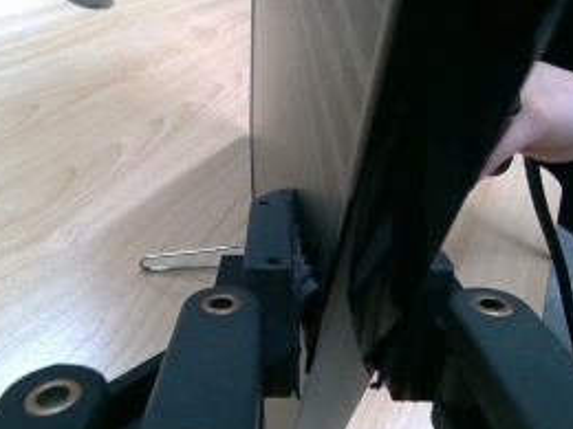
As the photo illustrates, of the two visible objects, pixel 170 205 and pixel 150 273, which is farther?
pixel 170 205

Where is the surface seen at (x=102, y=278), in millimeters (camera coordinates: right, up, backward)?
(-109, -38, -280)

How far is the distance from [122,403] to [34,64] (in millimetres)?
383

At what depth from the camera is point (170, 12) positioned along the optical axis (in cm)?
50.0

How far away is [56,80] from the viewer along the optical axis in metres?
0.37

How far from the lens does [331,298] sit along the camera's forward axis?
0.264ft

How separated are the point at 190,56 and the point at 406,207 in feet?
1.43

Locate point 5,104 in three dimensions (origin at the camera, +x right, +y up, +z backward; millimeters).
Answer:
(-201, 79, -338)

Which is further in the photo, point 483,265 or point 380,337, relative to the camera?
point 483,265

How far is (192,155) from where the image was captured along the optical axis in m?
0.38

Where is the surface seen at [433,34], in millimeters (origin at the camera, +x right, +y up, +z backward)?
(15, 19, -51)

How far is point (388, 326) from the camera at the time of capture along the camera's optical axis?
0.08 meters

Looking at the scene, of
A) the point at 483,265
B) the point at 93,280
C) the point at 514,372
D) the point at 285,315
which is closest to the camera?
the point at 514,372

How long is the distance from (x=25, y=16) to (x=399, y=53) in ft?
1.49

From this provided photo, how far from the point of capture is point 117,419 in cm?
6.6

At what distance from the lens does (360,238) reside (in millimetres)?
71

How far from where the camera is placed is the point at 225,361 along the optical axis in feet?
0.21

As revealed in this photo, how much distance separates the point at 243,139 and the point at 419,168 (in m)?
0.36

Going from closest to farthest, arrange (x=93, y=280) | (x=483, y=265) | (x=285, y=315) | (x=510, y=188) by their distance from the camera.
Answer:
(x=285, y=315) → (x=93, y=280) → (x=483, y=265) → (x=510, y=188)

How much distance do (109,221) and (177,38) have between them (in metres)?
0.24

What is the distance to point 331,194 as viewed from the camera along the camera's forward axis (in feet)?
0.26

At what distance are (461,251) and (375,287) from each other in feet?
1.22
